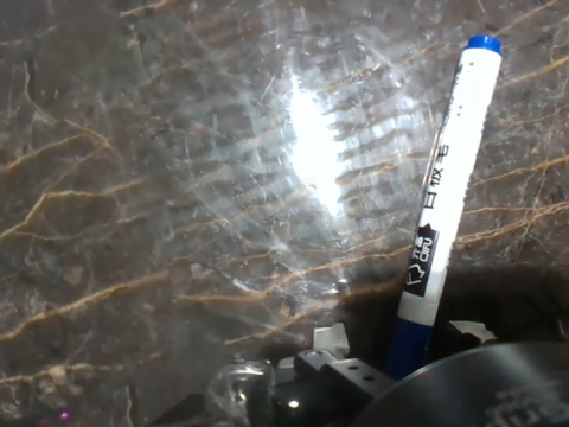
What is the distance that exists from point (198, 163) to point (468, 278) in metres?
0.121

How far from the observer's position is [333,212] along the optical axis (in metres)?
0.221

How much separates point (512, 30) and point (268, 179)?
0.115 metres

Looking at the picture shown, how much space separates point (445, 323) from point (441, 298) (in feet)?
0.034

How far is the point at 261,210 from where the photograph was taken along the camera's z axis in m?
0.224

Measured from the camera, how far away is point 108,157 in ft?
0.755

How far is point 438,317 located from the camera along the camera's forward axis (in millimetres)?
216

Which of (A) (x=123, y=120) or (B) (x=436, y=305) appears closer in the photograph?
(B) (x=436, y=305)

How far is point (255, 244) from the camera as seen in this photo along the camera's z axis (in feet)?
0.735

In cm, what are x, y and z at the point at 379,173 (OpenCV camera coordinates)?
(3.9, -1.6, 21.9)

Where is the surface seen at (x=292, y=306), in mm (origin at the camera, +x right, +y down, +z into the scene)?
(3, 39, 222)

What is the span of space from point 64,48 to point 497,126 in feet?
0.600

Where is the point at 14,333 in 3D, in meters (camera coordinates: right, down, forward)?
(-0.115, 0.052, 0.235)

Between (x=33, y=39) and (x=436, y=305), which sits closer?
(x=436, y=305)

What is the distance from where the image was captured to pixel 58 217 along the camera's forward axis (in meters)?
0.232

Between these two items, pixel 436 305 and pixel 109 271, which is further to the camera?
pixel 109 271

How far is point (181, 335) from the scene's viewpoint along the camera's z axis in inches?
8.94

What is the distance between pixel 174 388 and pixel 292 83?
0.448 feet

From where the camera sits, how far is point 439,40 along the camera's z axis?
0.217 metres

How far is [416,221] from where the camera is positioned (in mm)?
217

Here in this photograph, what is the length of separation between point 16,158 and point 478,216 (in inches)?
7.69
